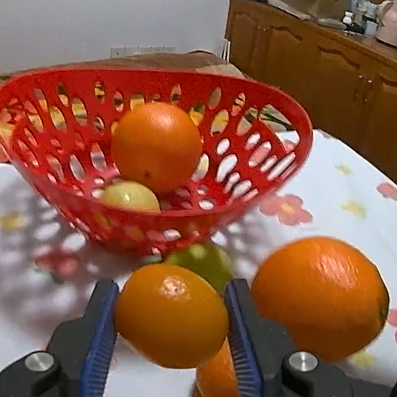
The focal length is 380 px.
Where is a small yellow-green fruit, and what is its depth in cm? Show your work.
Pixel: (131, 195)
Endpoints: (101, 190), (158, 201)
Size in pixels = sqrt((158 - 101)^2 + (201 - 190)^2) = 58 px
True size ≈ 4.3 cm
Depth = focal length * true size / size in pixels = 380 * 4.3 / 58 = 28.2 cm
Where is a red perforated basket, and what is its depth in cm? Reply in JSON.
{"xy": [56, 103], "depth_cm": 33.3}
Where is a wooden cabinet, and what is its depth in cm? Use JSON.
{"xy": [351, 78], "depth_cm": 150.1}
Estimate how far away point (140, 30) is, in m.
2.098
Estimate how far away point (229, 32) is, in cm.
227.0
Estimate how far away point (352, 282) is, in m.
0.182
